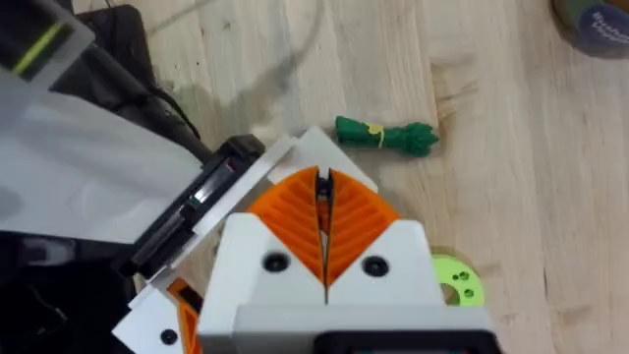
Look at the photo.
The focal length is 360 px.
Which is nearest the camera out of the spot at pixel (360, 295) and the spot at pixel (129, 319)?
the spot at pixel (360, 295)

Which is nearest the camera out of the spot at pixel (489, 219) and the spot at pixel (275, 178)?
the spot at pixel (275, 178)

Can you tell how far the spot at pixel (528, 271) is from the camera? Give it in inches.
about 15.5in

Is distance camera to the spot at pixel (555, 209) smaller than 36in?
yes

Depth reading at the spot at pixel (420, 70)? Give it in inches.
about 14.8in

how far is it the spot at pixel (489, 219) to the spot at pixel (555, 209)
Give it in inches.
about 2.7in

